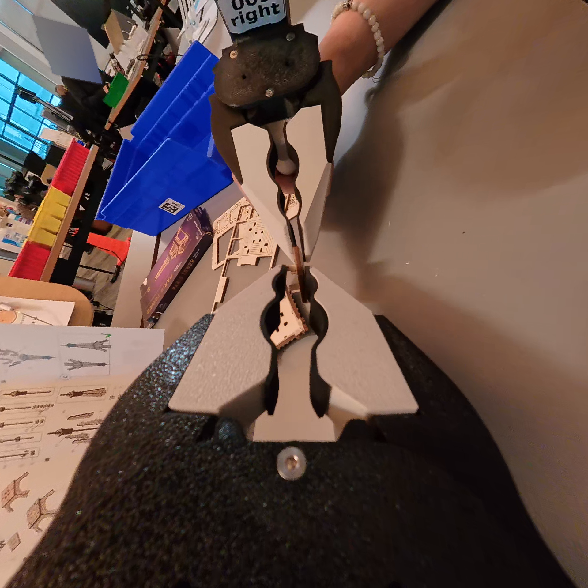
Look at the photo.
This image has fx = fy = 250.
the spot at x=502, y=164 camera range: 16 centimeters.
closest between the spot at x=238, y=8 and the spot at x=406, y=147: The spot at x=238, y=8.
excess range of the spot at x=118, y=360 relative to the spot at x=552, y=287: 19 centimeters.
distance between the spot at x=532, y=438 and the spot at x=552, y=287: 8 centimeters.
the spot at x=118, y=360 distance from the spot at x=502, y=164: 43 centimeters.
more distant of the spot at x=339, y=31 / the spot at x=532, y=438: The spot at x=339, y=31.
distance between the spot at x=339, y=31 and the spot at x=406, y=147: 12 centimeters.
